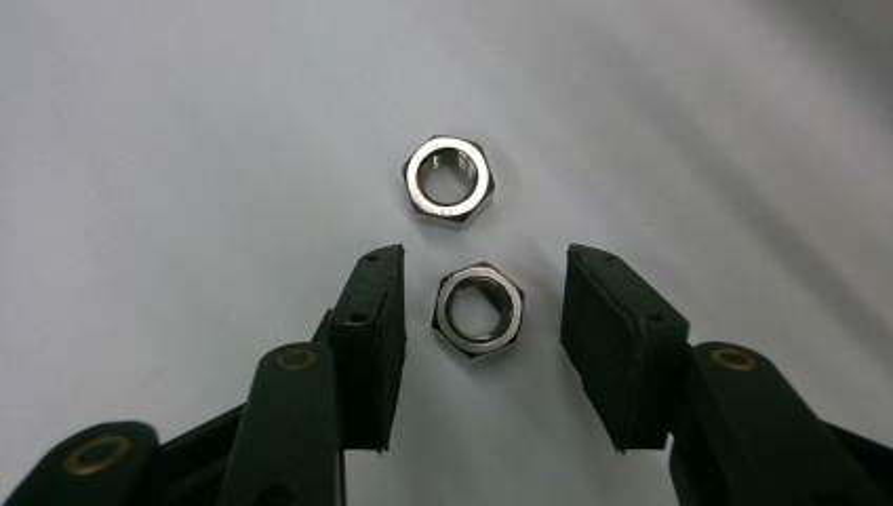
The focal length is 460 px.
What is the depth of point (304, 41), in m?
0.132
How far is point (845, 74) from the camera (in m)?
0.122
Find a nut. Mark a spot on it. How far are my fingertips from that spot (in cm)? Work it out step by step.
Where the fingertips would meet: at (481, 279), depth ≈ 11.2 cm
Nut: at (479, 277), depth ≈ 11.2 cm
Forward = object depth - fingertip depth = 11.2 - 11.2 = 0.0 cm
Right of the fingertips ≈ -0.1 cm
Down from the fingertips ≈ -0.1 cm
Distance = √(forward² + right² + down²) = √(0.0² + (-0.1)² + (-0.1)²) = 0.1 cm
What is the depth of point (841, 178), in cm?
11.9
